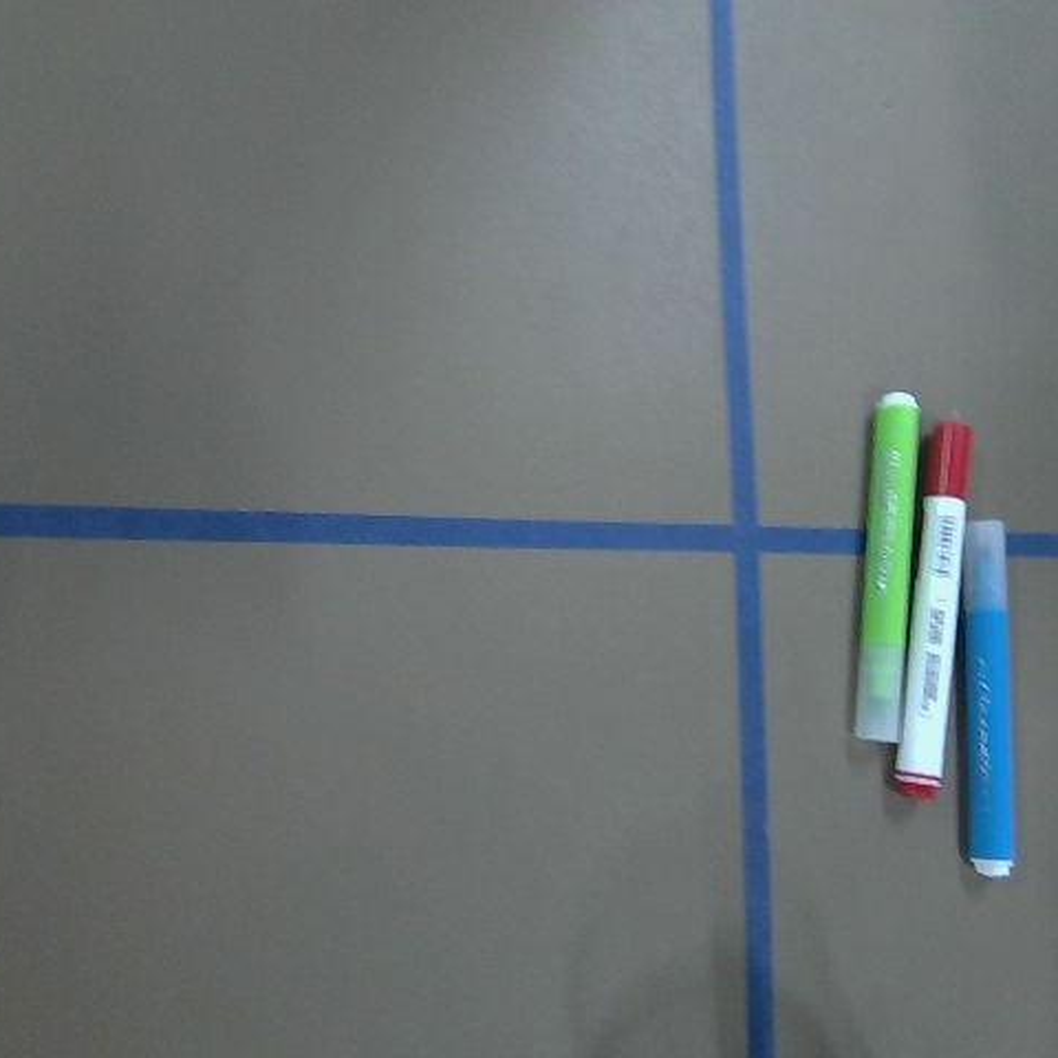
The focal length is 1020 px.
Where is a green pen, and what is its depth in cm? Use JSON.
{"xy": [895, 419], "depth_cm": 39.0}
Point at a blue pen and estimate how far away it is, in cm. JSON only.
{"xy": [984, 567], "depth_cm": 39.4}
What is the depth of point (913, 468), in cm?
39.0
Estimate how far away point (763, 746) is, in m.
0.364
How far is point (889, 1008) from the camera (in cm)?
36.2
